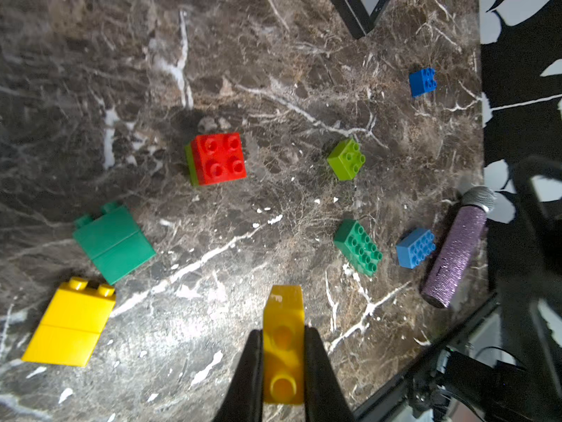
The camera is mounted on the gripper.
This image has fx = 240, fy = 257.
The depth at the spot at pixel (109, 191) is 16.3 cm.
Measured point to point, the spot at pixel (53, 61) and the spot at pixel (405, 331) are 48.3 cm apart.
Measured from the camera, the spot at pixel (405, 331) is 37.3 cm away.
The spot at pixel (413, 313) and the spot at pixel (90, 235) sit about 43.0 cm from each other.
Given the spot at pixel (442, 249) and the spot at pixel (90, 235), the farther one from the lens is the spot at pixel (442, 249).
